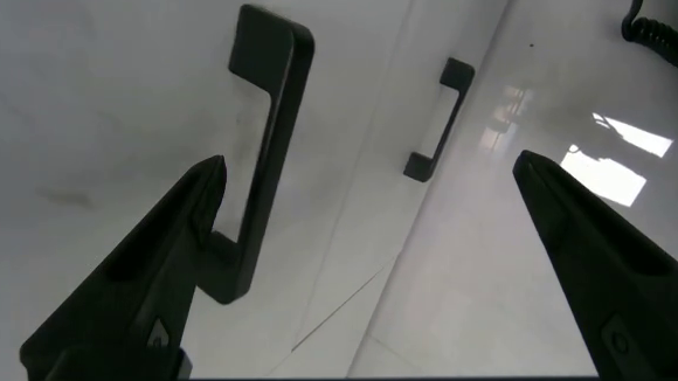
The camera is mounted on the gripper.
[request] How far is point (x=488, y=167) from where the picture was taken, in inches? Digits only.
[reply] 18.8
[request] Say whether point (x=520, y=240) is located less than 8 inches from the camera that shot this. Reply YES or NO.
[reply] NO.
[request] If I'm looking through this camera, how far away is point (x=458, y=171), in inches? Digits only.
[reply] 19.6
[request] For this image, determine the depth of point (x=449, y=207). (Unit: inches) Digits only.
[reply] 20.2
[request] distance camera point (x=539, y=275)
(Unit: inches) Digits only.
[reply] 18.4
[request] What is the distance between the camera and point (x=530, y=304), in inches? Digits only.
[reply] 18.8
